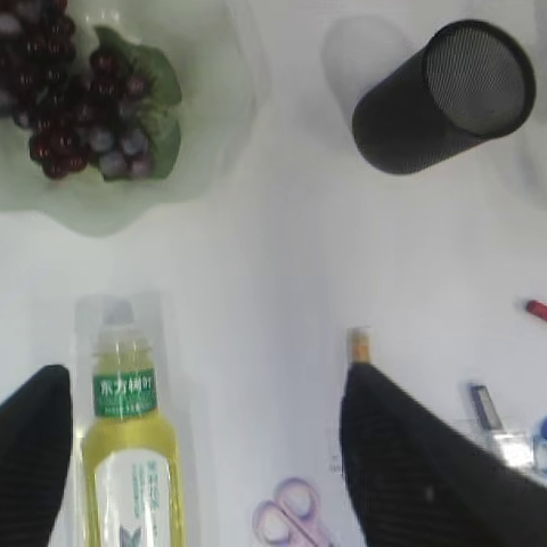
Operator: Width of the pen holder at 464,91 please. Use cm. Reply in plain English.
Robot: The real width of the pen holder at 464,91 is roughly 7.3 centimetres.
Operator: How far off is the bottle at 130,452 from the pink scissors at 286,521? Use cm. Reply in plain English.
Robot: The pink scissors at 286,521 and the bottle at 130,452 sit about 14.9 centimetres from each other.
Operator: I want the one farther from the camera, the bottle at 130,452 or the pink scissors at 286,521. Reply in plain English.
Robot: Of the bottle at 130,452 and the pink scissors at 286,521, the one farther from the camera is the pink scissors.
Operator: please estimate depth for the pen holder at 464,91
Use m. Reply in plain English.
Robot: Measured from the camera, the pen holder at 464,91 is 0.434 metres away.
